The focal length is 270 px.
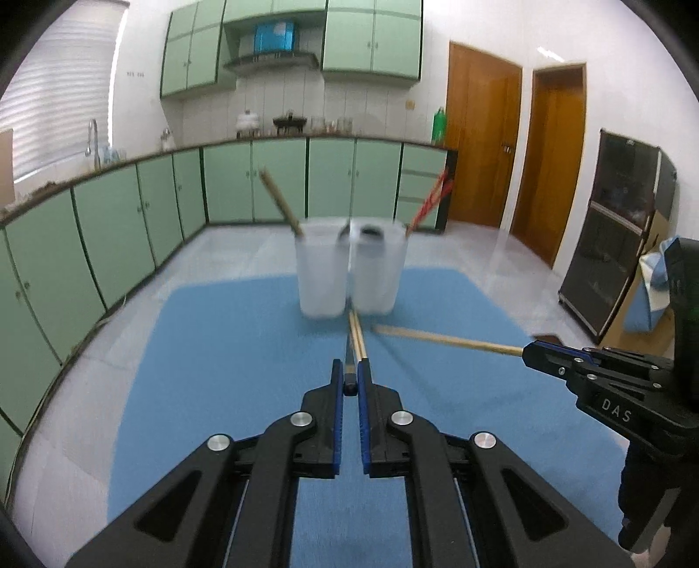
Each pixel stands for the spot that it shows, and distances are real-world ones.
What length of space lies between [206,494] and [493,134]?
10.152 feet

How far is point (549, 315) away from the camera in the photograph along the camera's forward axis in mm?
1299

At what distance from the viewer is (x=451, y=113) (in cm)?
202.5

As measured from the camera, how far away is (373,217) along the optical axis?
2.142 metres

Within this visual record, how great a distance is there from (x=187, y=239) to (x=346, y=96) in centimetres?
190.3

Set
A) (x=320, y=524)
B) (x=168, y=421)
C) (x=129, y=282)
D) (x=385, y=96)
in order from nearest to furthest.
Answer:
(x=320, y=524), (x=168, y=421), (x=129, y=282), (x=385, y=96)

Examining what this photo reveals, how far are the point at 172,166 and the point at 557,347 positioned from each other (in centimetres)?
211.6

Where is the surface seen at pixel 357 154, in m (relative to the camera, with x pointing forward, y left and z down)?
(1.844, -0.062, -1.088)

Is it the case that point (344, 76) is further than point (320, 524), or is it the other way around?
point (344, 76)

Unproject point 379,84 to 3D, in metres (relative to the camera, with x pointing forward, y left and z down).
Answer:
(1.891, -0.281, -1.962)

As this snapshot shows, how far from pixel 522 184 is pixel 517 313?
72.36 inches

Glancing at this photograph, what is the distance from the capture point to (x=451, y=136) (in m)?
2.160

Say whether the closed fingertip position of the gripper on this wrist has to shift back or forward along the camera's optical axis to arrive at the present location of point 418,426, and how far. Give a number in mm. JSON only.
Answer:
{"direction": "back", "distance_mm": 59}

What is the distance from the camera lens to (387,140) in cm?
177.3

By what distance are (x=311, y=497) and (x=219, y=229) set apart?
7.725 ft

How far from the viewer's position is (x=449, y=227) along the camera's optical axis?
2.447m

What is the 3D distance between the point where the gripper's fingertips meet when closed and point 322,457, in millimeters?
67

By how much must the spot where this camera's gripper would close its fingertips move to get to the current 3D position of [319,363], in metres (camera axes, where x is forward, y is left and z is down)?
(0.185, 0.035, 0.045)

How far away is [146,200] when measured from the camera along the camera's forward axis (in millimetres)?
1201

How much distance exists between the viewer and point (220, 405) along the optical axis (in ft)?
0.817

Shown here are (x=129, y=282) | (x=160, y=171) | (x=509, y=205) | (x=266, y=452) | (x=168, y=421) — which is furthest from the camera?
(x=509, y=205)

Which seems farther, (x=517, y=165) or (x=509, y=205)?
(x=509, y=205)

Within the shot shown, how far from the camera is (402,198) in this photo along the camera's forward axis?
6.681 ft

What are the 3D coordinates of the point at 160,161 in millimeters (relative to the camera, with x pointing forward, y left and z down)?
(1256, 1233, -887)

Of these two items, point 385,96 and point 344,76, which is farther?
point 385,96

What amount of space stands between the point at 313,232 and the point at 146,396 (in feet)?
1.022

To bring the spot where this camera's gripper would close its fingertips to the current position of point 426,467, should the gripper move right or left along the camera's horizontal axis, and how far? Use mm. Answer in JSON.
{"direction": "right", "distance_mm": 20}
